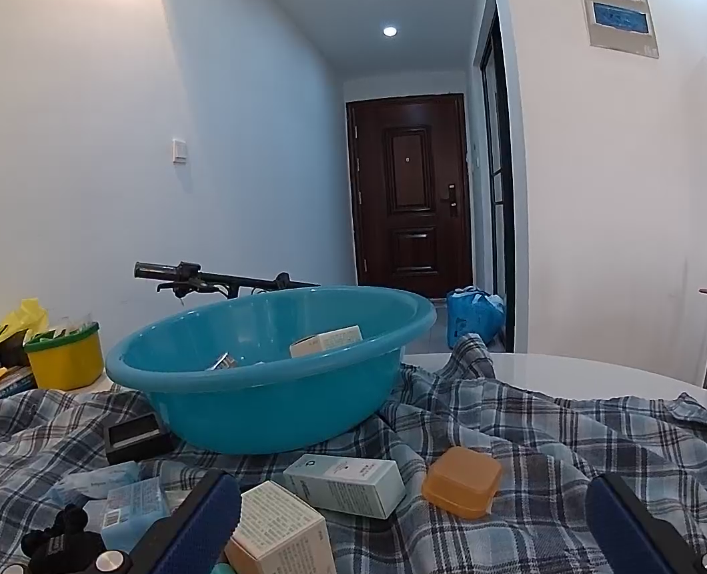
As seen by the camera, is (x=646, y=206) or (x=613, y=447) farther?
(x=646, y=206)

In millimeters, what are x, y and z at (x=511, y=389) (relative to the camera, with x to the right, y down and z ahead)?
(149, 94, 357)

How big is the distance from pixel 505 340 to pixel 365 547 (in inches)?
103.36

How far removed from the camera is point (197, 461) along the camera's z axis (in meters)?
0.327

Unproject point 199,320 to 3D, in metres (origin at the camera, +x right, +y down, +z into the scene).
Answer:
(-0.208, 0.038, 0.524)

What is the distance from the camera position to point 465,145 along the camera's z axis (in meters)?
3.912

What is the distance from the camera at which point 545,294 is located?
1.475 meters

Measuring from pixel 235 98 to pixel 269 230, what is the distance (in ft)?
2.482

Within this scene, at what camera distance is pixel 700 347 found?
1327 millimetres

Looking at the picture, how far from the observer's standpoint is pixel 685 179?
1237 millimetres

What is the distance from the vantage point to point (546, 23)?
4.154 ft

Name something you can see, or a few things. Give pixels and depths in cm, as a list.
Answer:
- blue basin [272, 391]: 28.4 cm
- tan box [282, 547]: 15.7 cm
- desk [611, 377]: 41.0 cm

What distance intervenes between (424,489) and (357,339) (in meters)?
0.236

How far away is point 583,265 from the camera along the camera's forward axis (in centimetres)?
141.8

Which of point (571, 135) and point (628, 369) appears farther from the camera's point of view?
point (571, 135)

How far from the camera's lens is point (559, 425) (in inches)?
11.86

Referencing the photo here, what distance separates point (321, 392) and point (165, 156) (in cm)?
135.8

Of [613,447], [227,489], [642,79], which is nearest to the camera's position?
[227,489]
